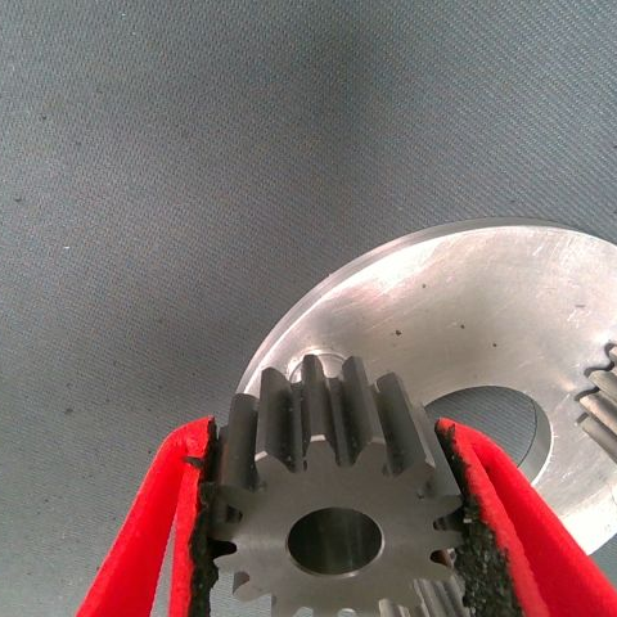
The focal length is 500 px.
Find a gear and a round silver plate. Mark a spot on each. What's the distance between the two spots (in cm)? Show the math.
Gear: at (339, 489), depth ≈ 7.5 cm
Round silver plate: at (517, 302), depth ≈ 13.3 cm
Difference across the image ≈ 6.2 cm
Depth difference = 13.3 - 7.5 = 5.8 cm
Total distance = √(difference across the image² + depth difference²) = √(6.2² + 5.8²) = 8.5 cm
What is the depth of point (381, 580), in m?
0.08
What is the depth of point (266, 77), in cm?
11.0
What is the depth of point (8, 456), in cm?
14.1
